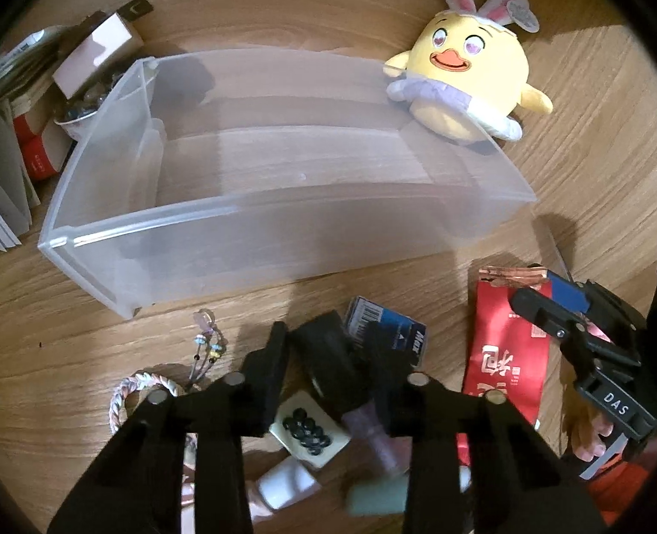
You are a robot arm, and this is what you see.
Question: Given point (116, 304) and point (175, 164), return the one farther from the camera. Use a full sentence.
Answer: In this photo, of point (116, 304) and point (175, 164), the more distant one is point (175, 164).

Question: At what distance from the camera does point (211, 397) appear? Use a full sentence.
Answer: Point (211, 397) lies at roughly 2.7 in from the camera.

Question: From the camera's viewpoint, is point (295, 82) closer in than point (119, 343)? (yes/no)
Answer: No

Question: Which one is closer to the lens, point (329, 364) or point (314, 300), in this image? Use a full sentence.
Answer: Of point (329, 364) and point (314, 300), the lower depth value goes to point (329, 364).

Question: What is the true 3D distance from point (116, 304) to point (329, 364)? Use a full sentence.
Answer: Between point (116, 304) and point (329, 364), the distance is 4.2 in.

